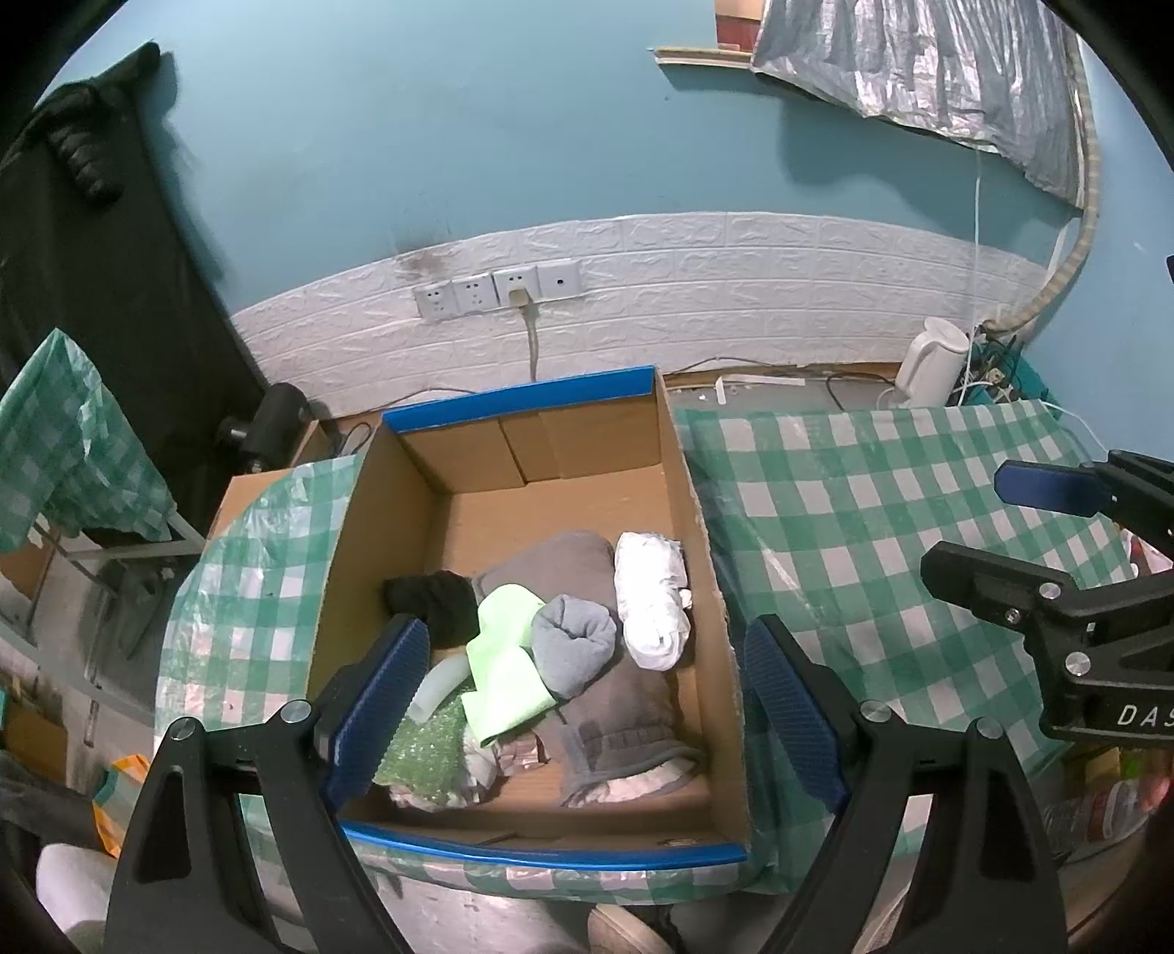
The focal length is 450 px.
Could a parallel gripper set to 0.02 m close around the grey garment located at 572,634? Reply YES or NO.
NO

From where this photo was taken, how far away is the grey garment located at 572,634? Measure in m. A rough figure will do.
0.25 m

